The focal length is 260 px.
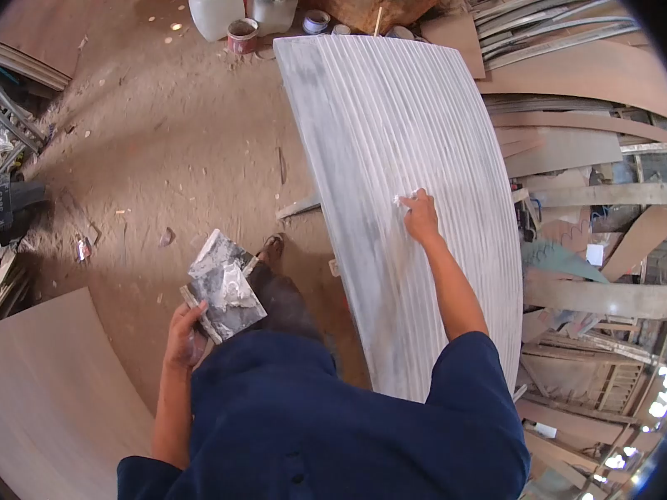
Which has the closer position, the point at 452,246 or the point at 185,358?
the point at 185,358

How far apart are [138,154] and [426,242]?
1.465m

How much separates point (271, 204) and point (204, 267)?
0.947 metres

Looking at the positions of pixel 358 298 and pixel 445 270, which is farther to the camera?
pixel 358 298

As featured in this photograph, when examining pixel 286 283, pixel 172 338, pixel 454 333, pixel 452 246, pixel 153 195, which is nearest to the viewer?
pixel 172 338

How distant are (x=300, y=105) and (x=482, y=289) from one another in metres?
0.781

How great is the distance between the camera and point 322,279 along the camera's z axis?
1378mm

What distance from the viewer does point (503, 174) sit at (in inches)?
30.09

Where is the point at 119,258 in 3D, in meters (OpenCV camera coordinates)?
(-1.168, 0.045, 1.046)

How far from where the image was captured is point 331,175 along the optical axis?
0.586m

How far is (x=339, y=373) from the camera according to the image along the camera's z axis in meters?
0.495

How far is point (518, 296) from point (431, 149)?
670mm

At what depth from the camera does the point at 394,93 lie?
63.0 centimetres

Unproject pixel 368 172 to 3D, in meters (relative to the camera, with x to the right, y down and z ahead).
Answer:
(0.088, -0.190, 0.610)

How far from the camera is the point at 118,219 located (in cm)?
102.9

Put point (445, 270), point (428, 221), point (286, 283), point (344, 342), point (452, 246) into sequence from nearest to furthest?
point (445, 270) → point (428, 221) → point (452, 246) → point (286, 283) → point (344, 342)

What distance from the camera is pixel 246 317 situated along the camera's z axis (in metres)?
0.387

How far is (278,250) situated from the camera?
126.7 centimetres

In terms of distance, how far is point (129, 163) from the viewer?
102.6 cm

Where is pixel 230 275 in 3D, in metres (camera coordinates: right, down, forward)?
(-0.157, 0.040, 0.371)

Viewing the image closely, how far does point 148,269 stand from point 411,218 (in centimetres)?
127.2

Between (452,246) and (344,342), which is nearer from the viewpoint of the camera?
(452,246)

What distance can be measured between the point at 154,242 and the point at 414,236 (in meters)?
1.244
